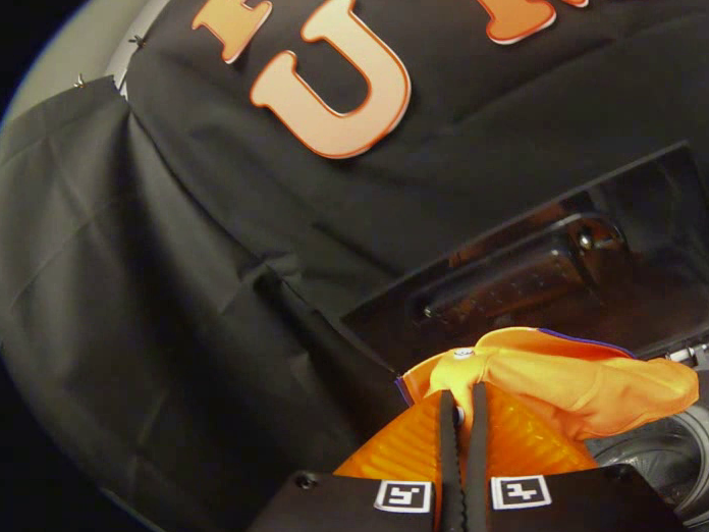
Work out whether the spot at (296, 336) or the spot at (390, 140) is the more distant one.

spot at (296, 336)

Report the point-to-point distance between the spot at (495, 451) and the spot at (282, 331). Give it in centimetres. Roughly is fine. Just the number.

73

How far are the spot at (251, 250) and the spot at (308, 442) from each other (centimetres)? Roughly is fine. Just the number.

54

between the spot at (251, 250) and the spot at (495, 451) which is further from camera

spot at (251, 250)

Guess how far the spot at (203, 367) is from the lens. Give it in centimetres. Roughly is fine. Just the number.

68

